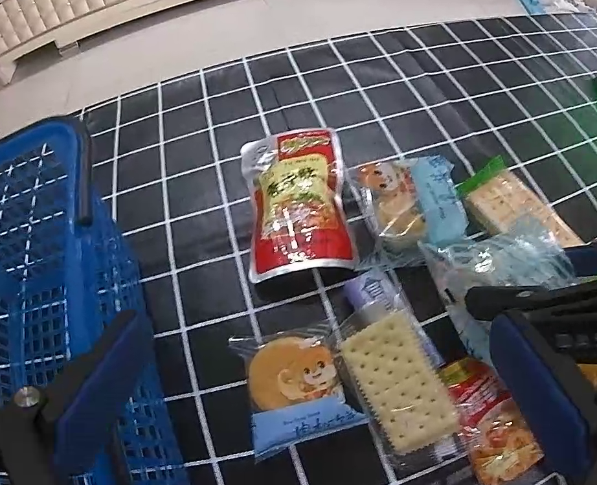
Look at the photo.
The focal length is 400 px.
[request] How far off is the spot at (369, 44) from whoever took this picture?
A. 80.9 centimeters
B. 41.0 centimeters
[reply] B. 41.0 centimeters
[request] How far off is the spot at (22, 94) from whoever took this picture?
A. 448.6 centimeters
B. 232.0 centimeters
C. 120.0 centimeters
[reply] C. 120.0 centimeters
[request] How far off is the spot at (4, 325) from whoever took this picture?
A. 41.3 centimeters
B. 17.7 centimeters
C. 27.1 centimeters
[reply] C. 27.1 centimeters
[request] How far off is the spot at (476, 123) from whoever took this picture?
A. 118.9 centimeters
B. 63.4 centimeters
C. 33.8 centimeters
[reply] C. 33.8 centimeters
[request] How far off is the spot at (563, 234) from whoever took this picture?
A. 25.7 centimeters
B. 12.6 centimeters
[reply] A. 25.7 centimeters
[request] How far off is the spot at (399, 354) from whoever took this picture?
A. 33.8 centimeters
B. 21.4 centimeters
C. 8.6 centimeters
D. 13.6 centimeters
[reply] B. 21.4 centimeters
